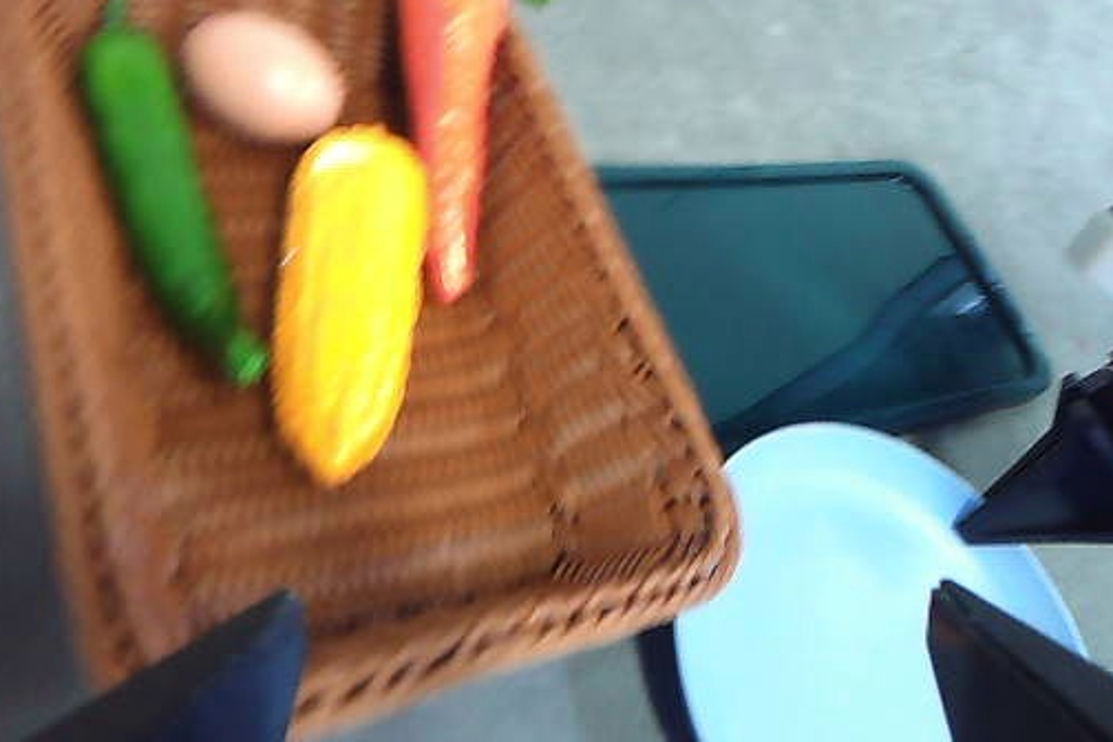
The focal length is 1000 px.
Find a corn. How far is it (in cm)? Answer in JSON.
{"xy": [347, 301], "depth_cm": 32.6}
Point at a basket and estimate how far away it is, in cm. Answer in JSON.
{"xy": [581, 504], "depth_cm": 36.5}
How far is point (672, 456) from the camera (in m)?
0.348
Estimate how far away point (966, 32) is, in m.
0.764
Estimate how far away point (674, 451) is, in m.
0.348
